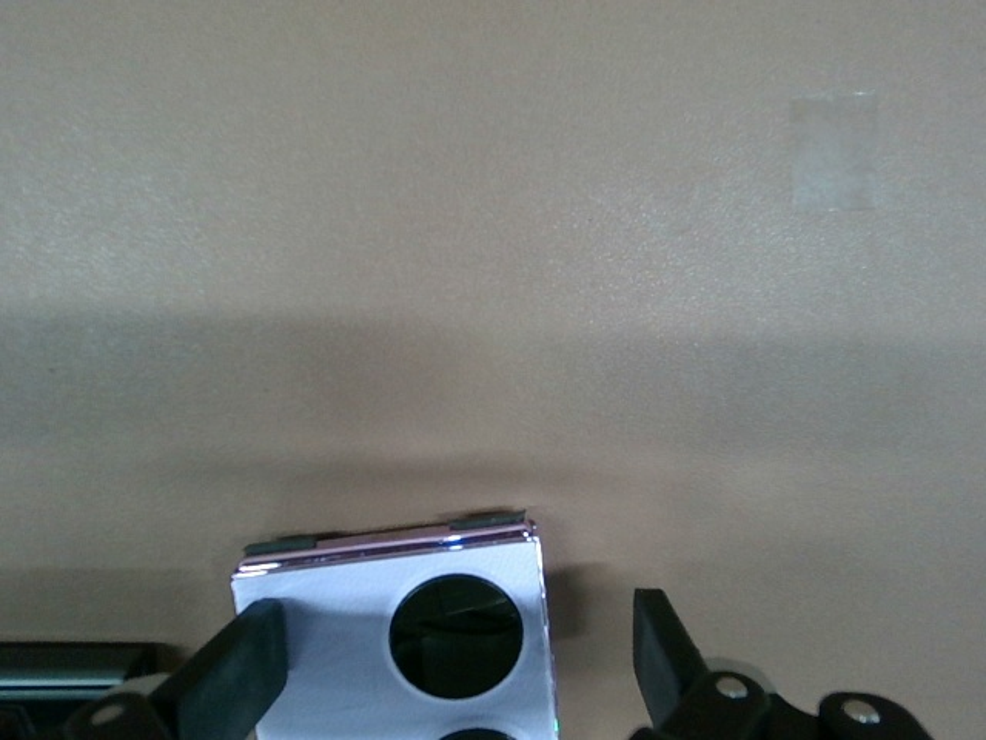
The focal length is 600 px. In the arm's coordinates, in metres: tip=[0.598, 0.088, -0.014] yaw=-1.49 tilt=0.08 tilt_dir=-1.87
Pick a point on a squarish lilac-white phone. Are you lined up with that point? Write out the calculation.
Squarish lilac-white phone: at (409, 625)
Spot straight below the gripper: (460, 602)
Gap right in the picture ≈ -0.013 m
Gap up in the picture ≈ 0.005 m (as if seen from straight overhead; perspective puts the point's pixel below the landing spot)
Picture right, in the arm's axes = (cos(yaw), sin(yaw)) = (cos(-1.49), sin(-1.49)) = (0.081, -0.997)
Picture up, in the arm's axes = (-sin(yaw), cos(yaw)) = (0.997, 0.081)
Move = gap right · picture right + gap up · picture up = -0.013 · (0.081, -0.997) + 0.005 · (0.997, 0.081) = (0.004, 0.013) m
Goal = tip + move = (0.598, 0.088) + (0.004, 0.013) = (0.602, 0.101) m
Distance to move = √(0.004² + 0.013²) = 0.014 m
Lined up (within 0.02 m)? 0.014 < 0.02, so yes
